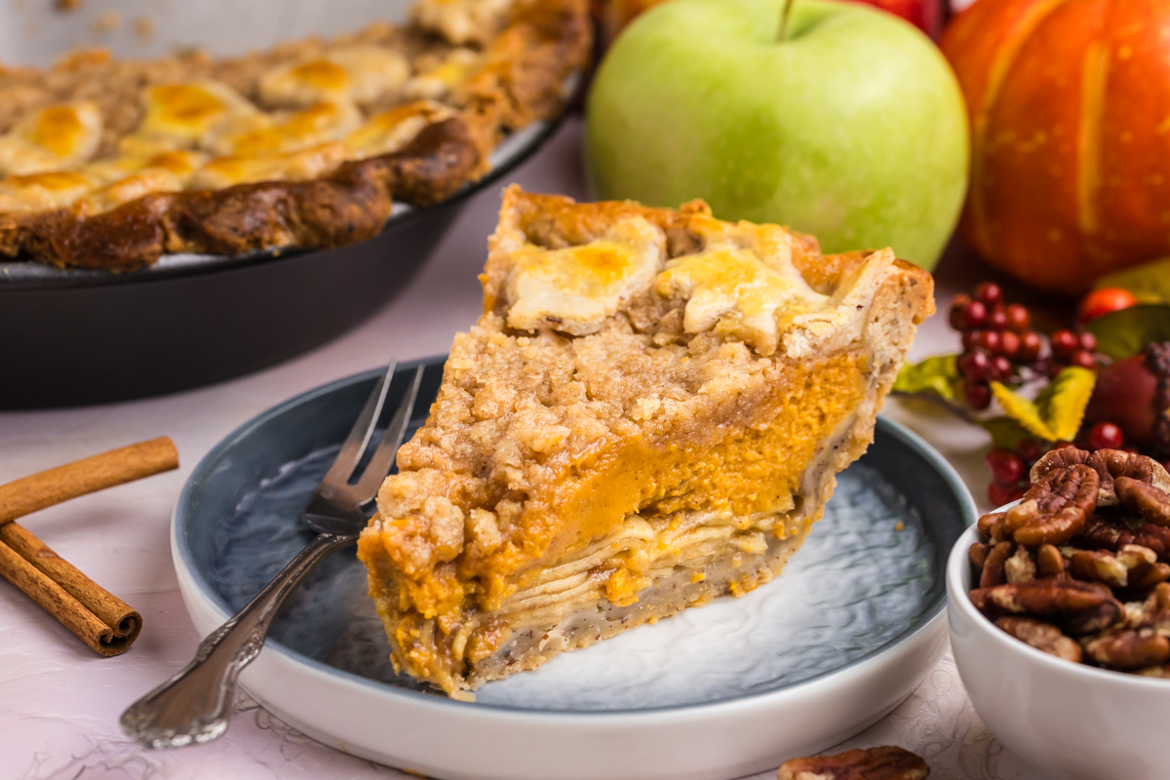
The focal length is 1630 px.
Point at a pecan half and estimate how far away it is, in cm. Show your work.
Location: (1053, 604)
Endpoints: (971, 596), (1123, 610)
Size in the image = √((1123 − 971)² + (610 − 596)²) = 153 px
Actual size ≈ 2.7 cm
Depth = focal length × actual size ÷ size in the image = 1630 × 2.7 ÷ 153 = 28.8 cm
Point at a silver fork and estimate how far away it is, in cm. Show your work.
Location: (252, 623)
Endpoints: (157, 746), (420, 368)
Size in the image = √((420 − 157)² + (746 − 368)²) = 460 px
Actual size ≈ 8.6 cm
Depth = focal length × actual size ÷ size in the image = 1630 × 8.6 ÷ 460 = 30.5 cm
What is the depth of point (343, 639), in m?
0.333
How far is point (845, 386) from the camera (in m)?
0.364
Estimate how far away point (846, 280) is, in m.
0.365
